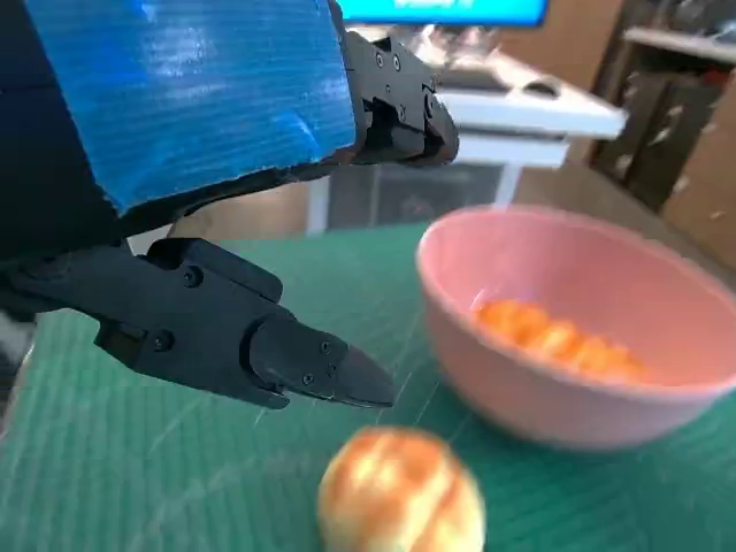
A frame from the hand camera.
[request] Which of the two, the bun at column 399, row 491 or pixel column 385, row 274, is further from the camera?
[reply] pixel column 385, row 274
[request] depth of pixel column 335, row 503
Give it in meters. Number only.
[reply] 0.207
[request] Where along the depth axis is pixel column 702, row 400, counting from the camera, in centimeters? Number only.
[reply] 20.4
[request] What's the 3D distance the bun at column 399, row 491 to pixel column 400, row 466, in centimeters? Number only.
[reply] 1.4
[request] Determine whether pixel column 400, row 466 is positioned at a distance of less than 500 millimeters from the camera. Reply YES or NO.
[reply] YES
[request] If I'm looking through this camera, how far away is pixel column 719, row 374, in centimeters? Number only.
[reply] 23.7
